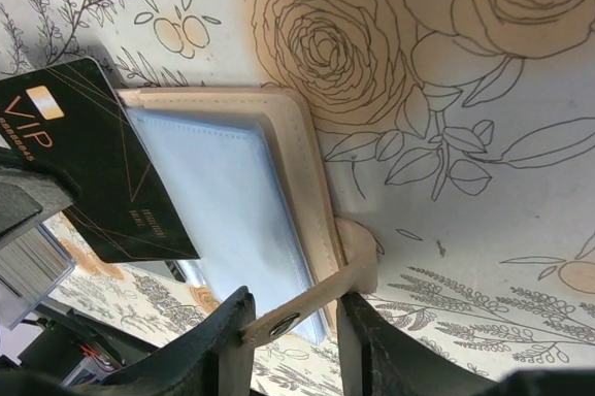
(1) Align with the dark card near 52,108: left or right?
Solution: Left.
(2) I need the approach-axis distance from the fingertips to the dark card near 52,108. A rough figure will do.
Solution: 5 centimetres.
